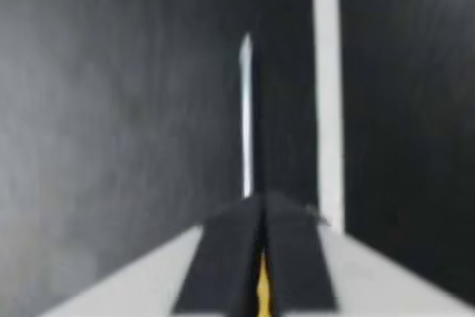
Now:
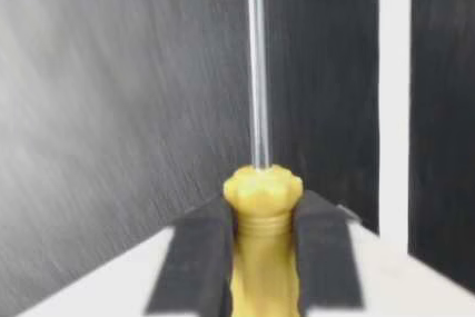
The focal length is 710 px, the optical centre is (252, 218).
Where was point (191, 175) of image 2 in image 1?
[177, 157]
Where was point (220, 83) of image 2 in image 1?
[200, 91]
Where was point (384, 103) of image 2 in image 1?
[318, 105]
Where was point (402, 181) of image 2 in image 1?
[332, 161]
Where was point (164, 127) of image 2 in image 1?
[157, 122]
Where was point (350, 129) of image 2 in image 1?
[294, 123]
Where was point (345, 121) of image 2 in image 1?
[290, 118]
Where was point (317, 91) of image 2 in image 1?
[270, 96]
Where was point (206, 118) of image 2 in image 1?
[189, 115]
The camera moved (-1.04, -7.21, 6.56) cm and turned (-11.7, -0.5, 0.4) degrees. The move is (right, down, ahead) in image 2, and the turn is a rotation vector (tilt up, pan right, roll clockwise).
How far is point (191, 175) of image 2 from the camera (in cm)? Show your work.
In image 1: (177, 157)
Lens distortion: small
Without the rotation = (177, 157) rotated by (11.7, 0.5, -0.4) degrees = (179, 7)
Disparity in y = 7 − 175 = -168 px
Pixels from centre = 7 − 218 = -211 px
Depth = (focal length × move down − pixels from centre × move ahead) ÷ disparity = (710 × (-7.21) − (-211) × 6.56) ÷ (-168) = (-5119.1 − (-1384.16)) ÷ (-168) = -3734.94 ÷ (-168) = 22.2 cm
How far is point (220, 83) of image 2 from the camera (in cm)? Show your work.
In image 1: (200, 91)
Lens distortion: small
Without the rotation = (200, 91) rotated by (11.7, 0.5, -0.4) degrees = (202, -66)
Disparity in y = -66 − 83 = -149 px
Pixels from centre = -66 − 218 = -284 px
Depth = (focal length × move down − pixels from centre × move ahead) ÷ disparity = (710 × (-7.21) − (-284) × 6.56) ÷ (-149) = (-5119.1 − (-1863.04)) ÷ (-149) = -3256.06 ÷ (-149) = 21.9 cm
